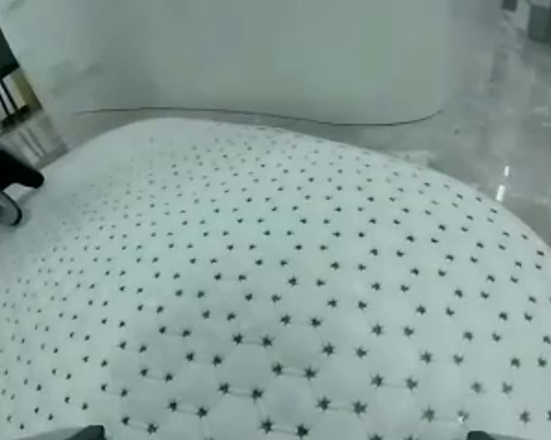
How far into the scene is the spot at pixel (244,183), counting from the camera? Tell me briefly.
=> Close to 21.6 cm.
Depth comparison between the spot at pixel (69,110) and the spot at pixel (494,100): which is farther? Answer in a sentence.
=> The spot at pixel (69,110) is further.
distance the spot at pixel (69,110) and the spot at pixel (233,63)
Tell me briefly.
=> Around 80.1 cm.
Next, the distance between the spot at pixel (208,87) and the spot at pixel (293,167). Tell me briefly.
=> Best guess: 23.7 cm.
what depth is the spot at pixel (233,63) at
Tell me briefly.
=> Roughly 32.9 cm from the viewpoint.
